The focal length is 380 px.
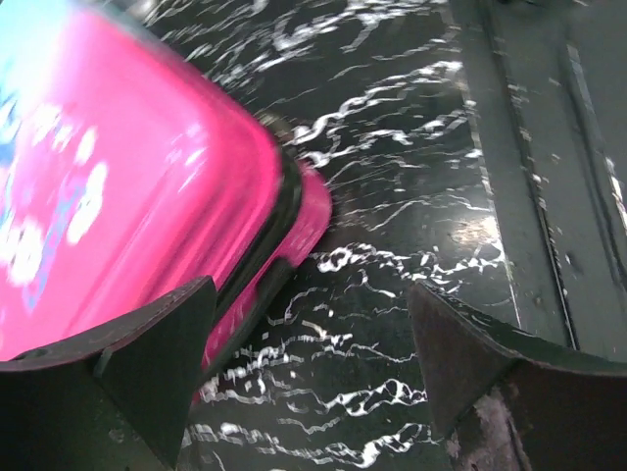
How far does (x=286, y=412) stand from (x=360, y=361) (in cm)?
11.6

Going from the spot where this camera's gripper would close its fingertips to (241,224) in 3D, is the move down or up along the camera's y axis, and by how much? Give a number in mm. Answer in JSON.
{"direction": "up", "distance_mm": 32}

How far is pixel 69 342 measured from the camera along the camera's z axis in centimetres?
8.4

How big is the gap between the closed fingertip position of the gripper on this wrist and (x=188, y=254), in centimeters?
17.4

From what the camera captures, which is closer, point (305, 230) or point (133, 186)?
point (133, 186)

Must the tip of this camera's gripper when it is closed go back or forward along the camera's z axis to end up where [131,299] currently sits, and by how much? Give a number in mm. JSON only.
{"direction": "forward", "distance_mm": 134}

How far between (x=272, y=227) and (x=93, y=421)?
11.28 inches

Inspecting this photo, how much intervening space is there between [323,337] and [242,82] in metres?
0.369

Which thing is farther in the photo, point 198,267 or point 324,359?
point 324,359

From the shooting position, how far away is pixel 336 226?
46.2cm

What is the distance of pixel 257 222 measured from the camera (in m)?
0.330

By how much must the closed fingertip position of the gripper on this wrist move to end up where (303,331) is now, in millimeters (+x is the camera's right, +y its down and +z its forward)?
(-12, 92, 316)

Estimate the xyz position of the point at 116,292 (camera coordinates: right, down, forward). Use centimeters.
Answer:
(-14.4, 3.9, 27.5)

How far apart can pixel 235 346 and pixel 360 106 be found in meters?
0.319

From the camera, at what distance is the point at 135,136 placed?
0.919ft

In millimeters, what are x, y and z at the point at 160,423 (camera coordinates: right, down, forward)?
(-39, 46, 96)

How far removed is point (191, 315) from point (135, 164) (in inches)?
7.84

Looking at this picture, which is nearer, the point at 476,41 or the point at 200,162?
the point at 200,162

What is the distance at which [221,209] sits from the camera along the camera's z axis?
0.949 feet

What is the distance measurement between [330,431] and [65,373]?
432 millimetres

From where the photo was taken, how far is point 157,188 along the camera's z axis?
0.266 m

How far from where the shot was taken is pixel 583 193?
0.361m

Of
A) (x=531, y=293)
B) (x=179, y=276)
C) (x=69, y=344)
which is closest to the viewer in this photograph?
(x=69, y=344)

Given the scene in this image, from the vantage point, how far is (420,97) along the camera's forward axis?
0.436 metres

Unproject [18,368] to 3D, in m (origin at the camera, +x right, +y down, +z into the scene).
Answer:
(-0.047, 0.021, 0.060)

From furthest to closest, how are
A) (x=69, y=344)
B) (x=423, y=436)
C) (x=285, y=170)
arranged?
(x=423, y=436)
(x=285, y=170)
(x=69, y=344)

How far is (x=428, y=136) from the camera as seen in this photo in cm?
42.8
